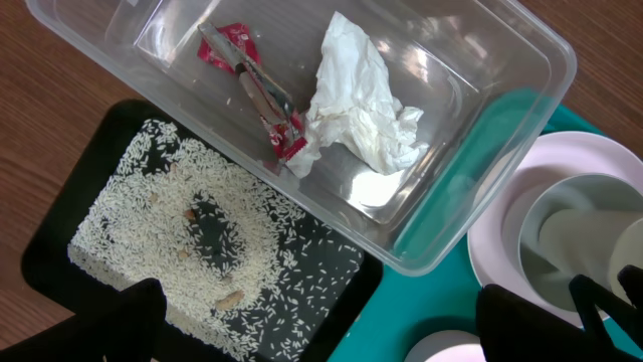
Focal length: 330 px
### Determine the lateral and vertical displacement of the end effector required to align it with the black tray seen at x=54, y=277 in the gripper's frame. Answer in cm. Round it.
left by 26; down by 15

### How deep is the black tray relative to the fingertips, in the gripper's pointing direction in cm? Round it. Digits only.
17

